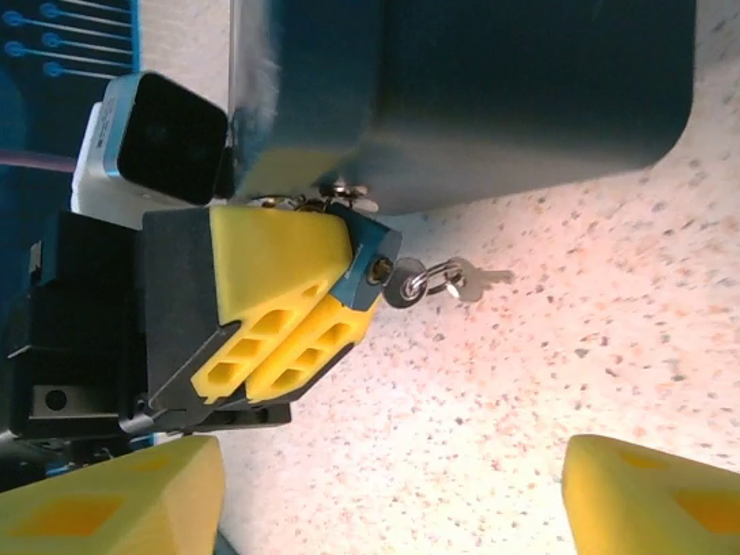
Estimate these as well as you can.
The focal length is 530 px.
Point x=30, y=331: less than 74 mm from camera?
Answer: No
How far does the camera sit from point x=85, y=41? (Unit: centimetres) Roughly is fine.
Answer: 70 cm
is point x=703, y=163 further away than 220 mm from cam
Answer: No
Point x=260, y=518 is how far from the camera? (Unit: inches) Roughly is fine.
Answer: 16 in
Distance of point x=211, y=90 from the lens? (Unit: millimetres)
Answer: 458 mm
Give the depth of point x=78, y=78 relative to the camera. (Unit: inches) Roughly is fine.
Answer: 27 in
